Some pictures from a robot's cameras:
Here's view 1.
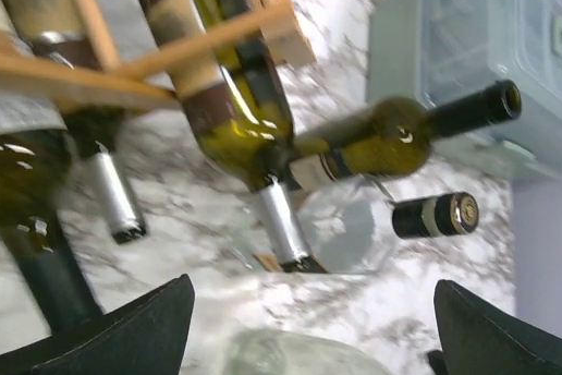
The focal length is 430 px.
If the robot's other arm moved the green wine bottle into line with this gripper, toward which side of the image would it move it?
left
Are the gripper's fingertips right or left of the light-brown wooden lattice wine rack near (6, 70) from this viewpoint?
right
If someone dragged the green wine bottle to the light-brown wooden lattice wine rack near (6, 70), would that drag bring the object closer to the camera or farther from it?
closer
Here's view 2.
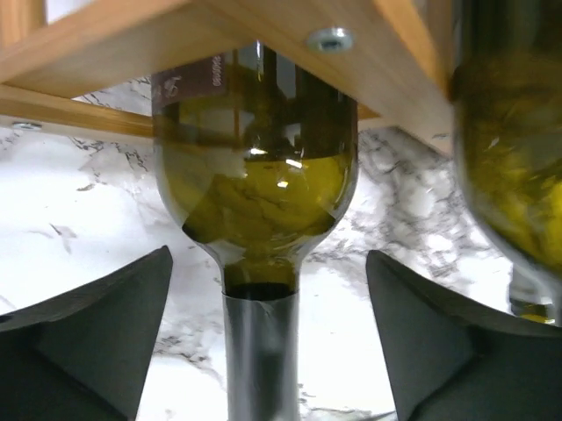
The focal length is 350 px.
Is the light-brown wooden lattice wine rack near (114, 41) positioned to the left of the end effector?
yes
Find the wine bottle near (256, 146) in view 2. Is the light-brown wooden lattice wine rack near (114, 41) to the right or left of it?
left
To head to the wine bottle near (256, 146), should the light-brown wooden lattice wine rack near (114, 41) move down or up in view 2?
down
